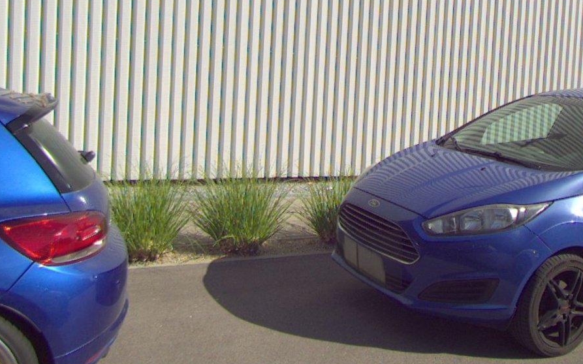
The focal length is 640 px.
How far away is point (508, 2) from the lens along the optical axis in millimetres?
9033

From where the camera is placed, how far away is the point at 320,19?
776 centimetres

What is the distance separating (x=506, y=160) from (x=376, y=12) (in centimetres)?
480

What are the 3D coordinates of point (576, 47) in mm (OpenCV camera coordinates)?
(4483, -2021, 9721)

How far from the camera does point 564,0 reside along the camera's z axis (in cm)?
946

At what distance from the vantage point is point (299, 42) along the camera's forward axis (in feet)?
25.5

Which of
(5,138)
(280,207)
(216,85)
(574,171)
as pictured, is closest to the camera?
(5,138)

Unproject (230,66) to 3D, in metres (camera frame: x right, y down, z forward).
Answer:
(-0.71, -1.30, 7.43)

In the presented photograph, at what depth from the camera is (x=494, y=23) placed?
29.4 ft

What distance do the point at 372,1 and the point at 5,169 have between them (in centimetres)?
641

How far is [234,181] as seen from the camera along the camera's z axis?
5249 millimetres

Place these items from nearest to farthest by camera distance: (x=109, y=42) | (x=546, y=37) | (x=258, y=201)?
1. (x=258, y=201)
2. (x=109, y=42)
3. (x=546, y=37)

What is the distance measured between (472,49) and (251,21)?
3363 mm

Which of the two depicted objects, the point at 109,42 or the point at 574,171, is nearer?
the point at 574,171

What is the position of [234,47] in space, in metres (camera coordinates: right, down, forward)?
(-0.66, -1.51, 7.41)

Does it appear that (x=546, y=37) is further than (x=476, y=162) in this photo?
Yes

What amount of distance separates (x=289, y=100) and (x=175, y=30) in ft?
5.26

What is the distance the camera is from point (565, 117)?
5.40 metres

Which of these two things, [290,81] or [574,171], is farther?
[290,81]

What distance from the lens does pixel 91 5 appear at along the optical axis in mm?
6685

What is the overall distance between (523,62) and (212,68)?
15.7 feet

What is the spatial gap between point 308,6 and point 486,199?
4.83 meters

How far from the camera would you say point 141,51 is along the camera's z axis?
7.01 m
